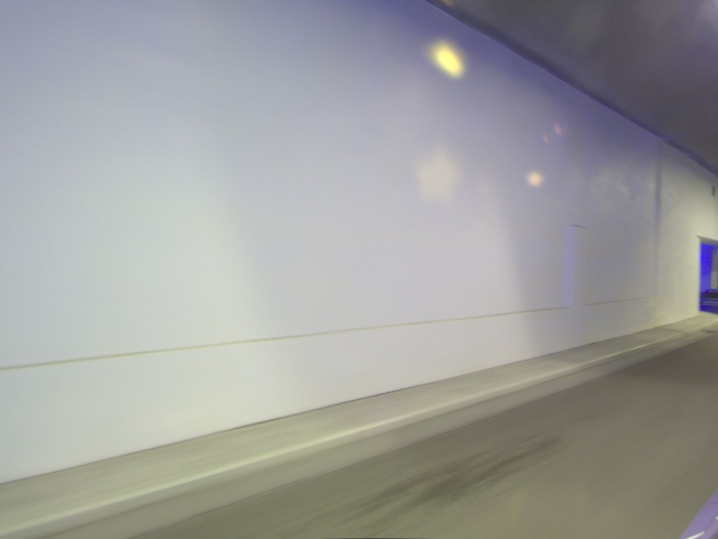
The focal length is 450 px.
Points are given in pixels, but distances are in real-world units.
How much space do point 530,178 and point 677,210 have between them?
23.5ft

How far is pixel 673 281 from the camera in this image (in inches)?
427

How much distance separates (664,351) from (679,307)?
4758 millimetres

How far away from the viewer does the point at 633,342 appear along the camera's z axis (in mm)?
8201

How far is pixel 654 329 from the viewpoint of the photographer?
9448mm

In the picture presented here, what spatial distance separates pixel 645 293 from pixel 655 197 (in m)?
2.16

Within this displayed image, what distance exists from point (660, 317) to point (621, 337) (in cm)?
271

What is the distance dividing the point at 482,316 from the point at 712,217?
1203 cm

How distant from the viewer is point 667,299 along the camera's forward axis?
1058 cm

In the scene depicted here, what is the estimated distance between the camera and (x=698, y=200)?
12138mm

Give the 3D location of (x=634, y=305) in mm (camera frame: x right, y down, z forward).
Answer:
(5985, 740, 9158)

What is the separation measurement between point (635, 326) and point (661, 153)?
4025mm

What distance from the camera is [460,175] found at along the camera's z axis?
5.56 meters

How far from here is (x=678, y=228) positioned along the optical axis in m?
11.0

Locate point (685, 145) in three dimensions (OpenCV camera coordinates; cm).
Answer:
(844, -302, 1085)

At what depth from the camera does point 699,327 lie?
10.3m

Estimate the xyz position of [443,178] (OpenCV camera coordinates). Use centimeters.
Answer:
(111, -107, 541)

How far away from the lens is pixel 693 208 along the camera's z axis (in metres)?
11.7
